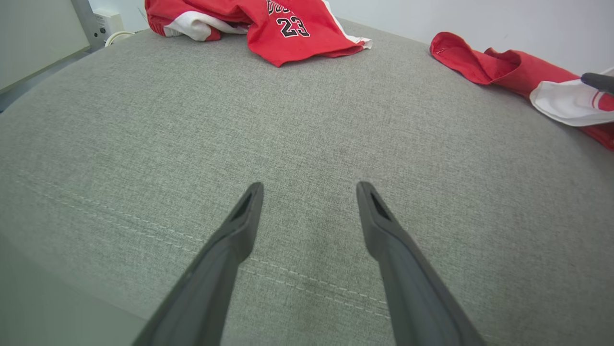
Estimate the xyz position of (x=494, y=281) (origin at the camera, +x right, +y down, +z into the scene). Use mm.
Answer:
(122, 64, 142)

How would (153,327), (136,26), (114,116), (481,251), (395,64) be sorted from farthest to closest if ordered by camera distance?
(136,26) > (395,64) > (114,116) > (481,251) > (153,327)

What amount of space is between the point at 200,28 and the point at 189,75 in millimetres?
61

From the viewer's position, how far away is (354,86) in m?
0.222

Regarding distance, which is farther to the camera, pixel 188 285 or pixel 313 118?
pixel 313 118

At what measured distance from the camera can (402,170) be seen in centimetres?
17.4

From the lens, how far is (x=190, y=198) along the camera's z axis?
149mm

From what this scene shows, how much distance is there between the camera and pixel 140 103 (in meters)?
0.180

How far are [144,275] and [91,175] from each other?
0.076 m

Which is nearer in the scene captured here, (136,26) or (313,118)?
(313,118)

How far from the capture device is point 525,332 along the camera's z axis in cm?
13.0

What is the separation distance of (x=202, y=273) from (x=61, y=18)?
0.888 metres

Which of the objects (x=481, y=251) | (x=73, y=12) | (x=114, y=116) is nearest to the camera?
(x=481, y=251)

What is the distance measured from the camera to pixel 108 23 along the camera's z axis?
2.086 ft

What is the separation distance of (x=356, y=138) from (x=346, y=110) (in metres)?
0.032

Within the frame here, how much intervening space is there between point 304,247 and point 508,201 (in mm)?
161

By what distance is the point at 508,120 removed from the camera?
227 millimetres

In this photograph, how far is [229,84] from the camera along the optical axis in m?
0.202

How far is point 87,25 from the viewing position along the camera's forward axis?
1.943ft

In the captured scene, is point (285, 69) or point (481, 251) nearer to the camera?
point (481, 251)

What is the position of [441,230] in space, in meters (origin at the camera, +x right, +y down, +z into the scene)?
(0.092, 0.032, 0.154)

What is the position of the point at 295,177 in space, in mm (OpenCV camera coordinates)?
(-7, -4, 162)

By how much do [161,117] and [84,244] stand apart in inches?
4.00
